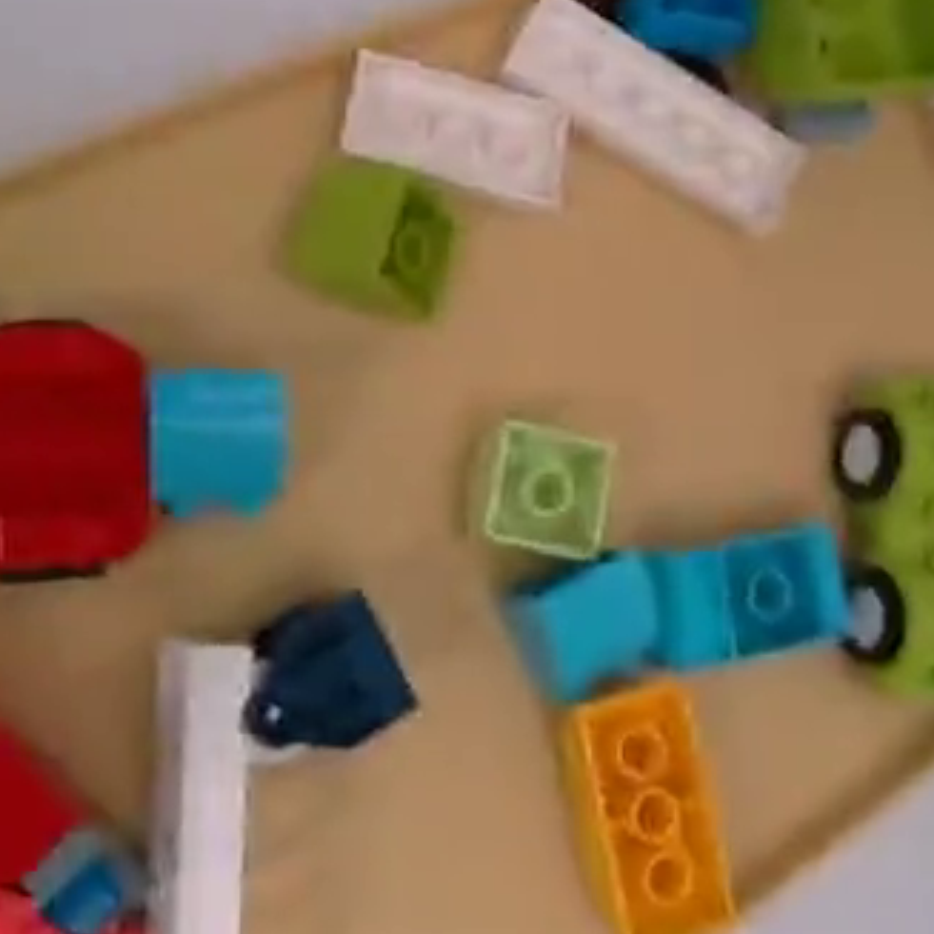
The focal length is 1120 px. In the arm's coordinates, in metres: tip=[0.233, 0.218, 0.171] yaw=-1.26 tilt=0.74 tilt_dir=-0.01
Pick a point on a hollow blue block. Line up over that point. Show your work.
Hollow blue block: pixel (215, 418)
Where the gripper would land: (229, 702)
Error right in the image ≈ -0.005 m
Error up in the image ≈ 0.066 m
Image right, in the arm's axes = (cos(yaw), sin(yaw)) = (cos(-1.26), sin(-1.26)) = (0.306, -0.952)
Image up, in the arm's axes = (-sin(yaw), cos(yaw)) = (0.952, 0.306)
Move = error right × image right + error up × image up = -0.005 × (0.306, -0.952) + 0.066 × (0.952, 0.306) = (0.061, 0.025) m
Goal = tip + move = (0.233, 0.218) + (0.061, 0.025) = (0.294, 0.243) m
Distance to move = √(0.061² + 0.025²) = 0.066 m
Lined up to begin with (within 0.02 m)? 0.066 ≥ 0.02, so no
